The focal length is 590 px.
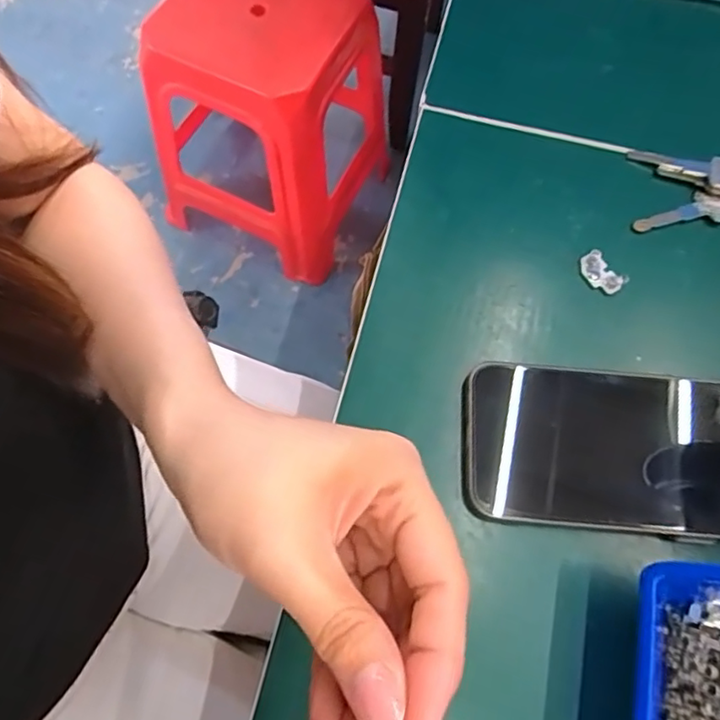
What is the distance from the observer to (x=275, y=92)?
73.5 centimetres

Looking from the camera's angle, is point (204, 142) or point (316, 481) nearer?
point (316, 481)

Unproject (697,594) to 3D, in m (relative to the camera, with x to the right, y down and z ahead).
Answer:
(0.145, 0.099, 0.271)

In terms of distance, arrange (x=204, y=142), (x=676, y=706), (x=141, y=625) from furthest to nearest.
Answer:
(x=204, y=142) > (x=141, y=625) > (x=676, y=706)

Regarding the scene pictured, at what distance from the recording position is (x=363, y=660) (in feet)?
0.57

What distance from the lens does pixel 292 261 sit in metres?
1.10

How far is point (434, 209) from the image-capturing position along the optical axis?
35.9cm

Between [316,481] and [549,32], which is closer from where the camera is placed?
[316,481]

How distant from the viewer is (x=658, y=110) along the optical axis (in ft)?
1.64

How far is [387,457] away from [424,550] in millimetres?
30

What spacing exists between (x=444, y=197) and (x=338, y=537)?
23.7cm

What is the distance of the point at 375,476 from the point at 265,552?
4.0 centimetres

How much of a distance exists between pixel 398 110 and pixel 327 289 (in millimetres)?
378

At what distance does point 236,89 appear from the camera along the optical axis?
75.5 centimetres

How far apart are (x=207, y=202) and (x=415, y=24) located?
472mm

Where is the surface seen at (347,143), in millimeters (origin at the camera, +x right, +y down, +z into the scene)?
(-30, -494, 1289)

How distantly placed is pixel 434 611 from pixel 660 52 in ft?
1.60

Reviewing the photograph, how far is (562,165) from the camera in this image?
0.37m

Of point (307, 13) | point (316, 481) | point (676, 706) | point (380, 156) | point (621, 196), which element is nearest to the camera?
point (316, 481)

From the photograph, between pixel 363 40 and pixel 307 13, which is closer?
pixel 307 13

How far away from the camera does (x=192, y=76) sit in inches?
30.38

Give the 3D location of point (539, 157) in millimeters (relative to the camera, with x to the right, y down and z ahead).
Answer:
(116, -132, 371)

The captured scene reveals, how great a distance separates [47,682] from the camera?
34.7 cm
